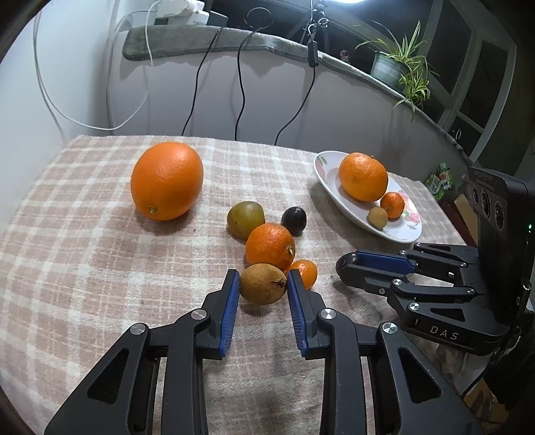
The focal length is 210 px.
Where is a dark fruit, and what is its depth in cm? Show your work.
Position in the image: (294, 218)
Edge pixels: (286, 210), (304, 228)
Size in the image = √((304 − 286)² + (228 − 210)²) = 25 px
Actual size ≈ 2.5 cm
Distance from the camera = focal length × actual size ÷ size in the image = 210 × 2.5 ÷ 25 = 21.0 cm
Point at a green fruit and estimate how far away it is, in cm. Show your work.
Position in the image: (246, 215)
Edge pixels: (229, 231), (260, 205)
Size in the image = √((260 − 229)² + (231 − 205)²) = 40 px
Actual size ≈ 3.5 cm
Distance from the camera = focal length × actual size ÷ size in the image = 210 × 3.5 ÷ 40 = 18.4 cm
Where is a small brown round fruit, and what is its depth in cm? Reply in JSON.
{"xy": [262, 283], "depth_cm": 11.6}
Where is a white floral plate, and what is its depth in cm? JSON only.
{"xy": [404, 230], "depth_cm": 22.8}
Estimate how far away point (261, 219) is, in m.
0.174
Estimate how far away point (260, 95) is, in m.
0.417
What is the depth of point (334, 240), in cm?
21.2
